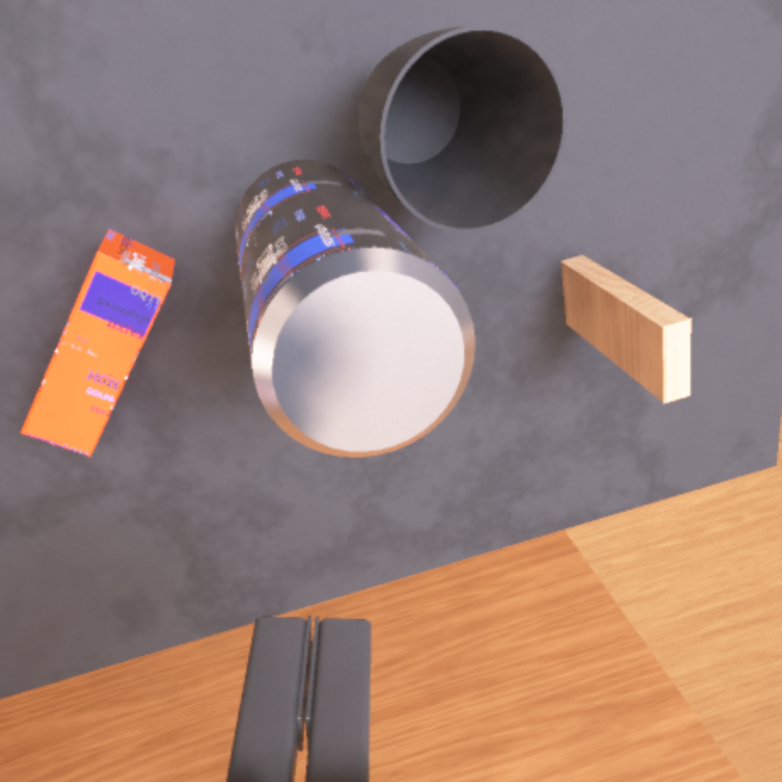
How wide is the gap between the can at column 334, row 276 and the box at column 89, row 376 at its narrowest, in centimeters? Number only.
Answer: 2.5
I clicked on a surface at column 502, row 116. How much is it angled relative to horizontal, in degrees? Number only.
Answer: 83
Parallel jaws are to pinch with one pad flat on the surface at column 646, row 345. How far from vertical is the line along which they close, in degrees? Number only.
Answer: 90
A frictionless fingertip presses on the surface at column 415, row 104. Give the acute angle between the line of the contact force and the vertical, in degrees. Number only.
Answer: 0
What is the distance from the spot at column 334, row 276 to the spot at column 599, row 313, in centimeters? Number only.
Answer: 16.5
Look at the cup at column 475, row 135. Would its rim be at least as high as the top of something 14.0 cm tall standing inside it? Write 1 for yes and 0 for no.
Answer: 0
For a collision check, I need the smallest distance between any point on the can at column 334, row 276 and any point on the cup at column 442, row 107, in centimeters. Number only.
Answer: 0.5
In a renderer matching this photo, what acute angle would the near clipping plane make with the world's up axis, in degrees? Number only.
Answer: 61
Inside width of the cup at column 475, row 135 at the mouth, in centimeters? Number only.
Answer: 5.2
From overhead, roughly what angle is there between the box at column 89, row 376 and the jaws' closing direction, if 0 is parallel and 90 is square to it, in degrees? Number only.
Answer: 61
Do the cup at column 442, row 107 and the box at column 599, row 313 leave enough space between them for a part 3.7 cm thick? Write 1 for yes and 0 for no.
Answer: 1
